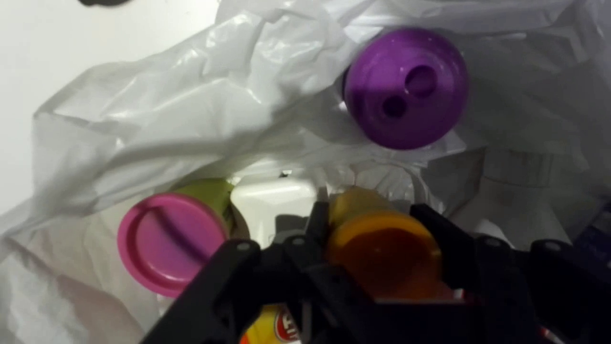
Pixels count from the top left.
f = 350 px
### How much distance separates the camera from the pink-lidded cup at column 172, row 242?
About 157 millimetres.

### the depth at the orange cup at column 382, row 258?
About 131 millimetres.

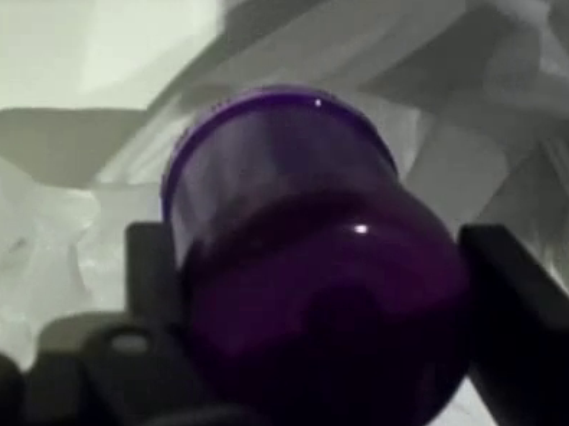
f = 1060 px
### How much distance separates the camera from the purple tub at column 311, row 295?
About 154 millimetres.

### the depth at point column 261, row 274?
About 152 millimetres.

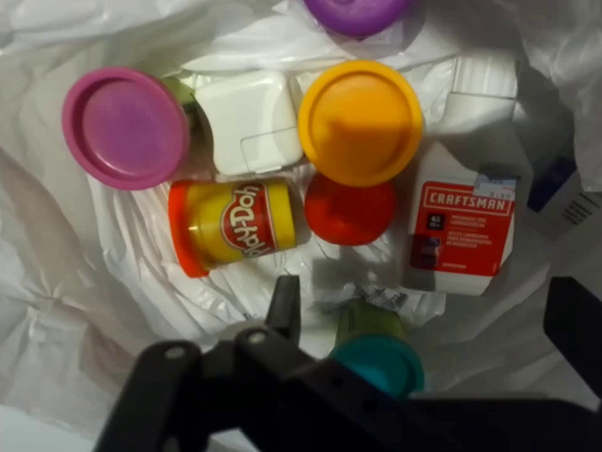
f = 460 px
### How much distance separates the camera from the pink-lidded cup at column 126, row 129?
About 198 millimetres.

### the depth at the orange-lidded cup at column 359, row 122?
About 189 millimetres.

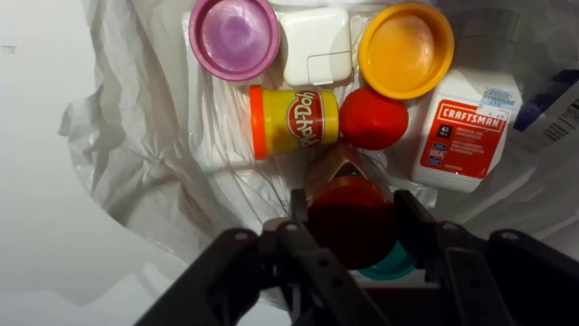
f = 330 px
### How much distance separates the camera from the teal lid at column 392, row 268?
About 213 millimetres.

### the depth at the pink-purple lid at column 234, row 38?
About 186 millimetres.

